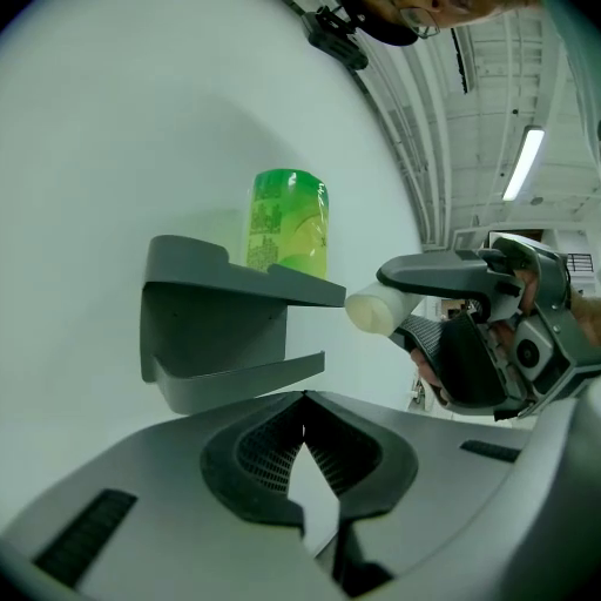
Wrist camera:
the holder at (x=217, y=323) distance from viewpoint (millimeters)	166
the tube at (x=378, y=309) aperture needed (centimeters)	4.8
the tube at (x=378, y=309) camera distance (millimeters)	120
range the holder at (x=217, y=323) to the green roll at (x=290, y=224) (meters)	0.117
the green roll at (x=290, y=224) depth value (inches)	5.3
